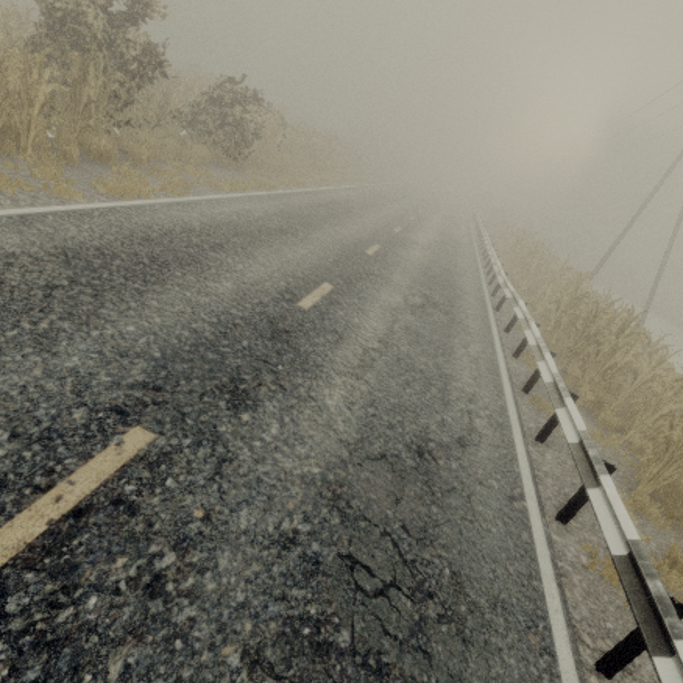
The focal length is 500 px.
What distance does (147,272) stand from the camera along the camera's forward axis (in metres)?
6.31

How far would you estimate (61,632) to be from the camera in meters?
2.22

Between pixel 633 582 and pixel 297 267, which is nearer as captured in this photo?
pixel 633 582

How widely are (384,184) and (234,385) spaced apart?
114 feet

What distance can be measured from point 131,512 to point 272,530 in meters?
0.94

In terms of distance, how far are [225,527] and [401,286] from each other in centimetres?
894

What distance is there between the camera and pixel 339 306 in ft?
27.2

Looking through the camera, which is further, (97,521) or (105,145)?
(105,145)

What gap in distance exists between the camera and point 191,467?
11.7 ft

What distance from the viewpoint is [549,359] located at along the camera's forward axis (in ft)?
27.3

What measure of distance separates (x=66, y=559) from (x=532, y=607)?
3535mm

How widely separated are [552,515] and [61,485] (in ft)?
17.0

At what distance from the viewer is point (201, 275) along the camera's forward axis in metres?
6.96

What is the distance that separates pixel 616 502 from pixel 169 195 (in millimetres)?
9838

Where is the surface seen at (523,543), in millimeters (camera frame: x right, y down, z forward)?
(1768, 1980, 4736)

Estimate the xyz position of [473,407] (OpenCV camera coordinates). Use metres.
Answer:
(1.89, 0.98, 7.16)

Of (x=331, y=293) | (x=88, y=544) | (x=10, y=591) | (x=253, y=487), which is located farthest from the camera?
(x=331, y=293)

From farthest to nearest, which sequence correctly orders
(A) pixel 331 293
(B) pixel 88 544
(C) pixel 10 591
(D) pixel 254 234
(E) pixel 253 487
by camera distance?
(D) pixel 254 234 > (A) pixel 331 293 > (E) pixel 253 487 > (B) pixel 88 544 > (C) pixel 10 591

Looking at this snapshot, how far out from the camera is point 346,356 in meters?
6.64

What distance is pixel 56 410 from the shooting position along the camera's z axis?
349cm

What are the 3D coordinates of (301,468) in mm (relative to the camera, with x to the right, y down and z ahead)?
(-338, 1085, 4119)

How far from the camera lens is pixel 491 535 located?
15.0 ft

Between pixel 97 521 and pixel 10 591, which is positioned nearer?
pixel 10 591
